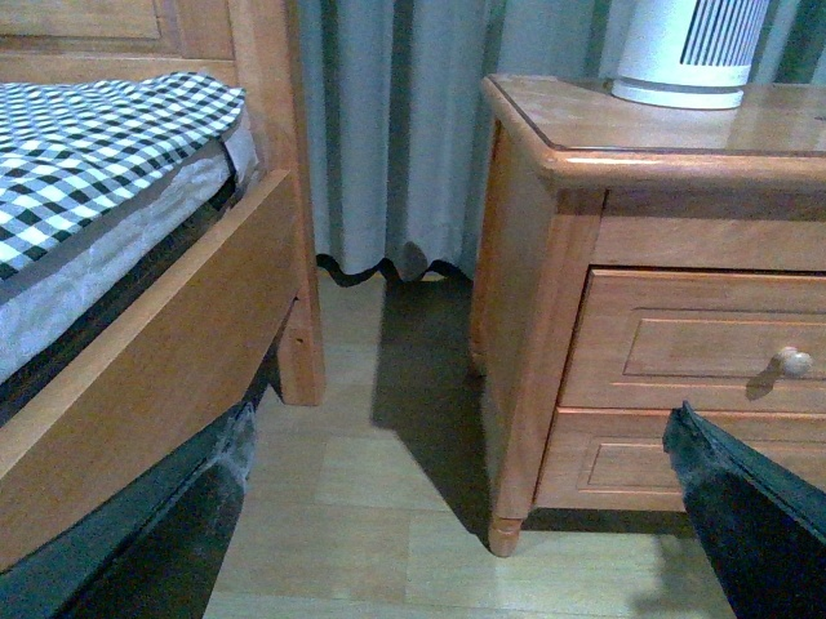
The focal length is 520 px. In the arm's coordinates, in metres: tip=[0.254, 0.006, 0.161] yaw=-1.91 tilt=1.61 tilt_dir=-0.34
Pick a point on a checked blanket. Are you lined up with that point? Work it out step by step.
Checked blanket: at (97, 129)
Spot straight below the gripper: below the image
Error right in the image ≈ -0.240 m
Error up in the image ≈ 0.320 m
Image right, in the arm's axes = (cos(yaw), sin(yaw)) = (cos(-1.91), sin(-1.91)) = (-0.333, -0.943)
Image up, in the arm's axes = (-sin(yaw), cos(yaw)) = (0.943, -0.333)
Move = error right · image right + error up · image up = -0.240 · (-0.333, -0.943) + 0.320 · (0.943, -0.333) = (0.382, 0.120) m
New position = tip + move = (0.254, 0.006) + (0.382, 0.120) = (0.636, 0.126) m
Length of the move = √(0.382² + 0.120²) = 0.400 m
Lined up (within 0.02 m)? 0.400 ≥ 0.02, so no
